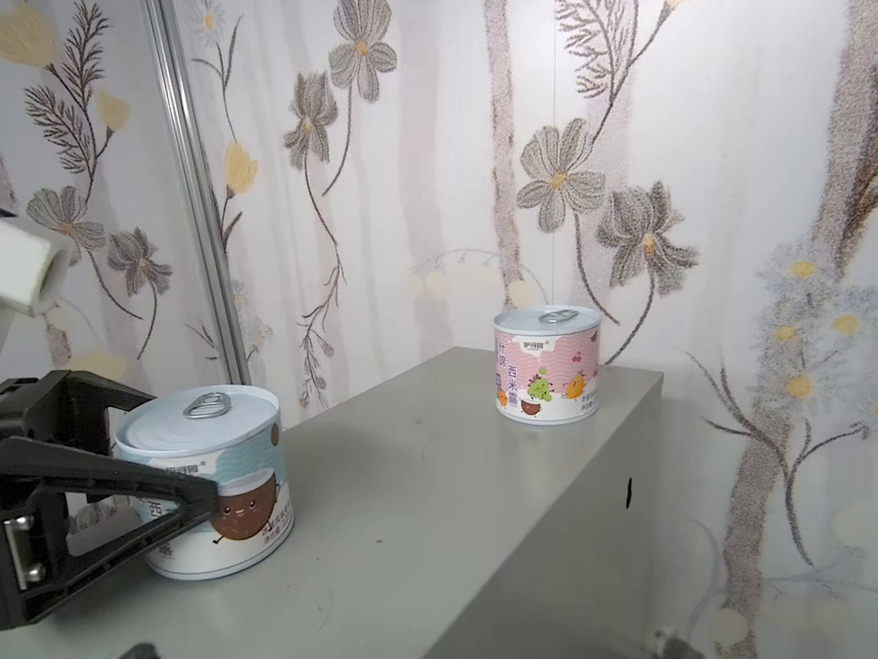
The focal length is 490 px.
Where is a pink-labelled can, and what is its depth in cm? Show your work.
Pixel: (544, 338)
Edges: (496, 364), (598, 364)
Span in pixels = 598 − 496 = 102 px
Real span ≈ 6.8 cm
Depth = focal length × real span ÷ span in pixels = 490 × 6.8 ÷ 102 = 32.7 cm
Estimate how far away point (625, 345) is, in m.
0.528
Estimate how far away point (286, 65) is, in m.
0.669
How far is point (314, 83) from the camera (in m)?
0.654
